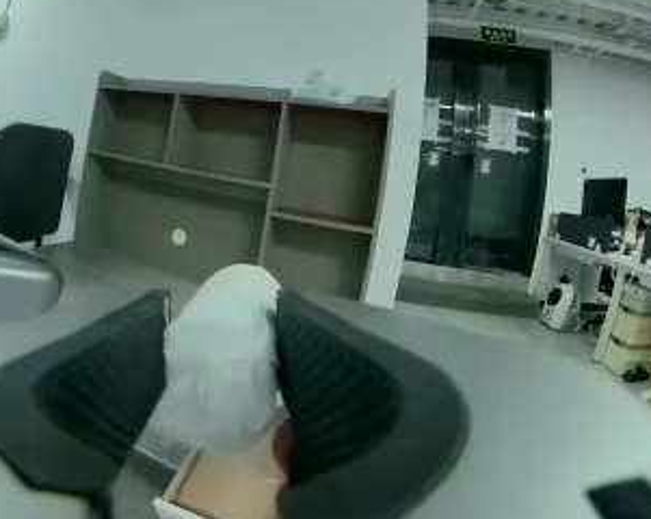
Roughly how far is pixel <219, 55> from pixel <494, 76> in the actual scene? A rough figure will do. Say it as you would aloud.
Three thousand three hundred thirty-two millimetres.

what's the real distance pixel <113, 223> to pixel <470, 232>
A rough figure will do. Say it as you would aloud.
Three thousand three hundred sixty millimetres.

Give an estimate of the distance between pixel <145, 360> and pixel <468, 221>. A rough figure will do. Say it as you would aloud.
Three thousand seven hundred twelve millimetres.

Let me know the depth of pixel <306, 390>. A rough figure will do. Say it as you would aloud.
One hundred eleven millimetres.

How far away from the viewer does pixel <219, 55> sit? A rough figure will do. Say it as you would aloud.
Seven hundred eighty-nine millimetres.

